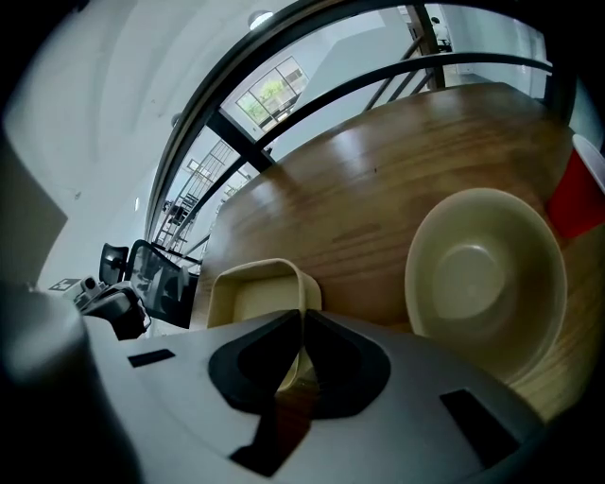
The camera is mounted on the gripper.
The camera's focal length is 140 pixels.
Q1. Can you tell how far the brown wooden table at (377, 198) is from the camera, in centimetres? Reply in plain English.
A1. The brown wooden table at (377, 198) sits about 12.7 cm away.

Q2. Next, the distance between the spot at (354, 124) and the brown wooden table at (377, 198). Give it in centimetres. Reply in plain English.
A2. roughly 18.4 cm

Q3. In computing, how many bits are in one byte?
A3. Eight bits

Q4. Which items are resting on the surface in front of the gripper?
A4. A round bowl, a rectangular container and a red cup

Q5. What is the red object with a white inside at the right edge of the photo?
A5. It is a red cup.

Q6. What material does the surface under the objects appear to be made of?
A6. Wood

